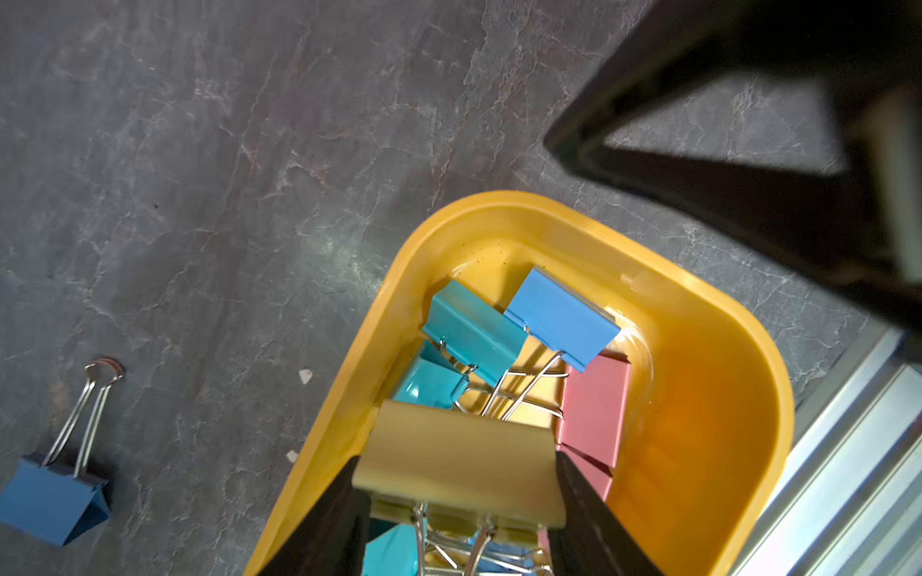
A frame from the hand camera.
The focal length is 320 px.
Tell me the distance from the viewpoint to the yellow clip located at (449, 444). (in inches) Somewhere near 3.4 in.
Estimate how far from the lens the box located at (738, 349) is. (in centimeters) Its depth is about 12.8 cm.
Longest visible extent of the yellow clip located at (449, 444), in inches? It's 1.9 in long.
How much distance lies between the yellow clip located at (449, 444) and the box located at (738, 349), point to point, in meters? Best guess: 0.123 m.
